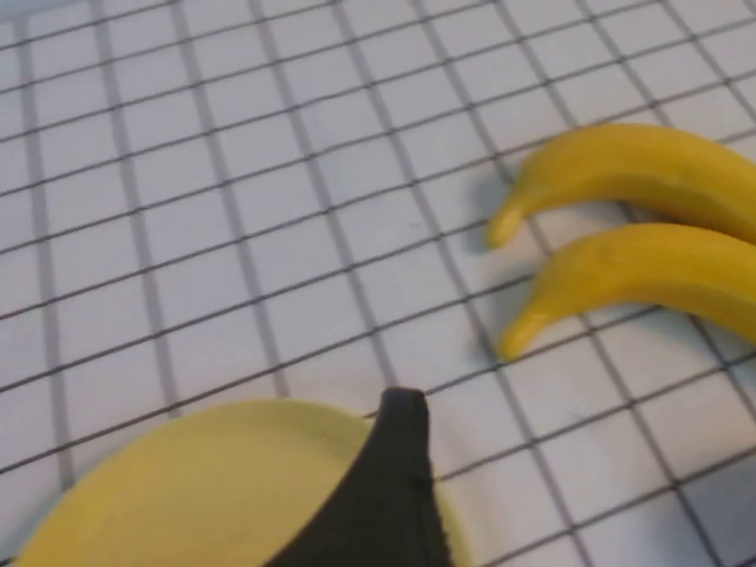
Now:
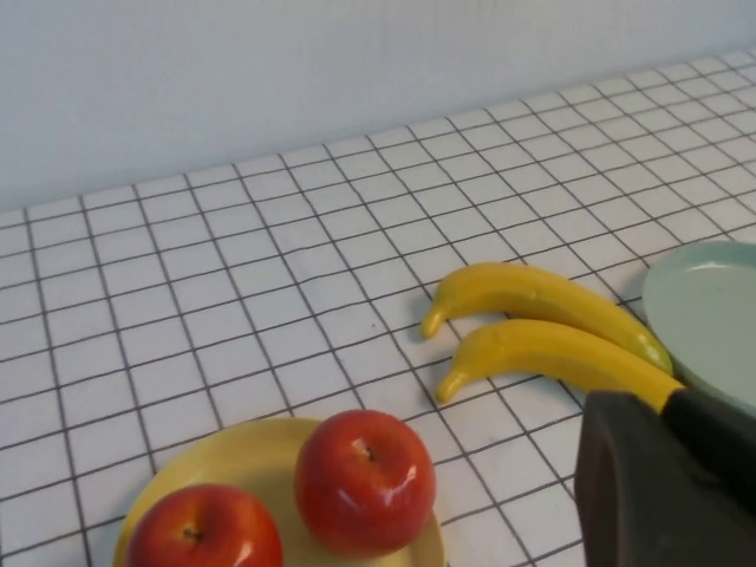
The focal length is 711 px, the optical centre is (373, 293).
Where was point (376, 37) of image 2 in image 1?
out of view
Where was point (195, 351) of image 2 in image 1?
[149, 272]
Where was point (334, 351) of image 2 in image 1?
[353, 270]
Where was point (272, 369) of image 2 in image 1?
[259, 301]
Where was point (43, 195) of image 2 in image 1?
out of view
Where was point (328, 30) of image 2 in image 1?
out of view
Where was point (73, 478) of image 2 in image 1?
out of view
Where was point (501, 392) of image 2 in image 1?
[598, 335]
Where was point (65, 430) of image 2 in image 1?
out of view
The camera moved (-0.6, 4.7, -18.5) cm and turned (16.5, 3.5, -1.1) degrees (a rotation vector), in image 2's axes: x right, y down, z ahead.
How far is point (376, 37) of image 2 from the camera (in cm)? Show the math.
Match in image 1: out of view, so can't triangulate
Estimated depth ≈ 71.0 cm
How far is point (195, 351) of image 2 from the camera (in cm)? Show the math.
Match in image 1: (149, 272)
Lens distortion: small
Without the rotation = (149, 272) rotated by (-16.5, -3.5, 1.1) degrees = (90, 478)
Parallax in y = 478 - 351 = 127 px
Pixels from centre = 478 - 293 = 185 px
Depth = (focal length × move down - pixels from centre × move ahead) / parallax = (711 × 4.7 - 185 × (-18.5)) / 127 = (3341.7 - (-3422.5)) / 127 = 6764.2 / 127 = 53.3 cm
